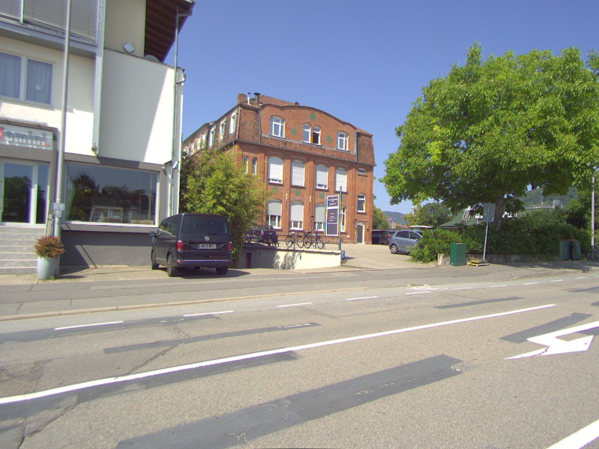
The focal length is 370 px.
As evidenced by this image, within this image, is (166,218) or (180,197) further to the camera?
(180,197)

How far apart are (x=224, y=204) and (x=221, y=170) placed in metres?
1.76

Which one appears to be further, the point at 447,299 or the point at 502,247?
the point at 502,247

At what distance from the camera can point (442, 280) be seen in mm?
14116

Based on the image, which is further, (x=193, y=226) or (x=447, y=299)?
(x=193, y=226)

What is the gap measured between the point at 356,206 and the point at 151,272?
3373 centimetres

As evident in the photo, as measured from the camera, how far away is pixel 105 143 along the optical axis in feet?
47.8

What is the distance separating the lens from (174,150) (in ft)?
52.4

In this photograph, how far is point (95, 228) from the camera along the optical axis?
46.9 ft

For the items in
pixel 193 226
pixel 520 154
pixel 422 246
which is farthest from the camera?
pixel 422 246

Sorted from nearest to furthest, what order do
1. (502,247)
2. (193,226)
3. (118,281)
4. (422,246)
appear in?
(118,281) < (193,226) < (422,246) < (502,247)

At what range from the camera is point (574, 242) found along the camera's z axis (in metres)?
25.7

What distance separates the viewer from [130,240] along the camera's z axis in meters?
15.1

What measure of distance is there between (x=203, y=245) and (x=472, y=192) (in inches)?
730

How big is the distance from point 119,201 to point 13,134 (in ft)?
28.2

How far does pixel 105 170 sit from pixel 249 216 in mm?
6631

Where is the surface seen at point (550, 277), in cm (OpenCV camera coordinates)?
(1098, 221, 1615)

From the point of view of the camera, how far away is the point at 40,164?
539 inches

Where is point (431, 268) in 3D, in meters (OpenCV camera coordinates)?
(6.15, 1.99, 17.10)

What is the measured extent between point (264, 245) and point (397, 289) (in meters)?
12.9

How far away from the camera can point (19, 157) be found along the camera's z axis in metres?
13.0

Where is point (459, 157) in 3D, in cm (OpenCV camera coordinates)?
(788, -315, 1815)

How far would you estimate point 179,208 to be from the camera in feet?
60.1
